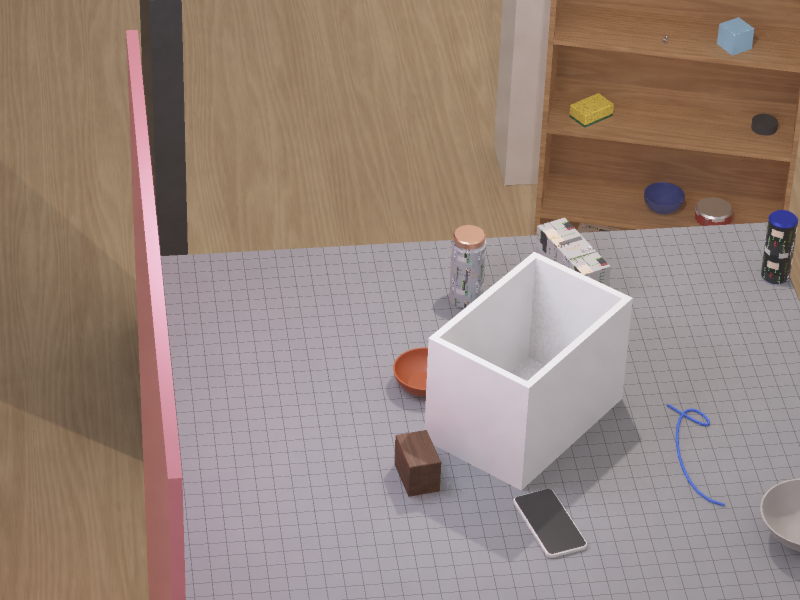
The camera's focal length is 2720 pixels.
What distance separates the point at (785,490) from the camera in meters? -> 4.43 m
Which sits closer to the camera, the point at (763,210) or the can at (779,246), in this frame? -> the can at (779,246)
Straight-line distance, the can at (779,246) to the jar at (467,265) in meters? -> 0.57 m
